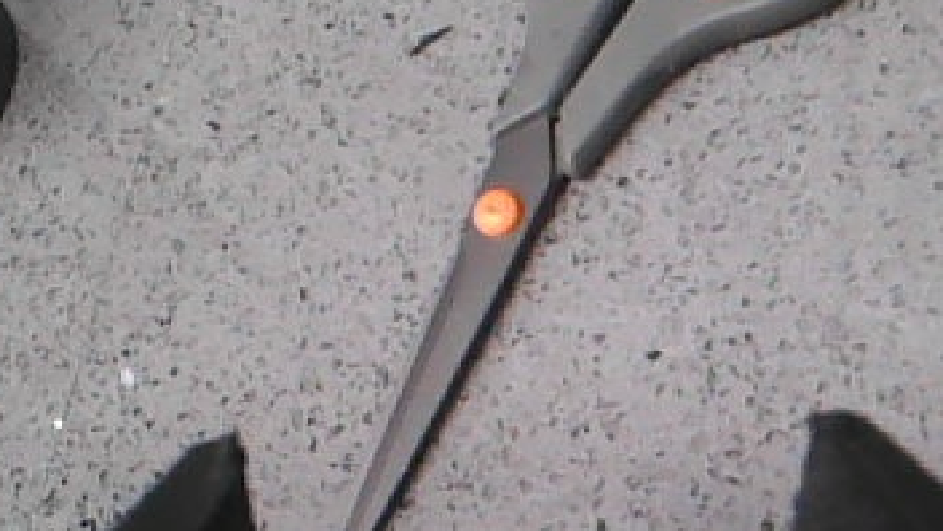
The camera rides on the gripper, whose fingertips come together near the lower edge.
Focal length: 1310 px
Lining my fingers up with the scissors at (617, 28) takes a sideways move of 2.1 centimetres right.
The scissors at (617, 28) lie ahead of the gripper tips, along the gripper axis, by 17.7 centimetres.
